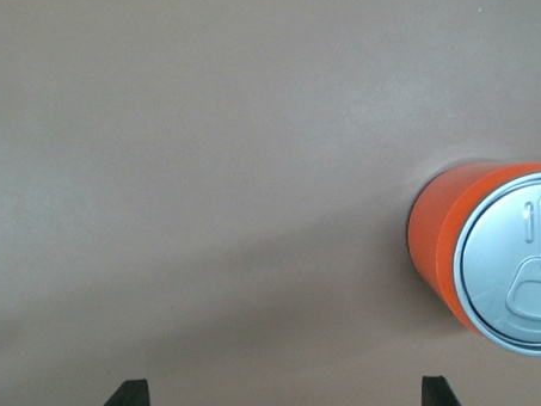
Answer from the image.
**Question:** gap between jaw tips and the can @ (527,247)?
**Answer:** I'd put it at 310 millimeters.

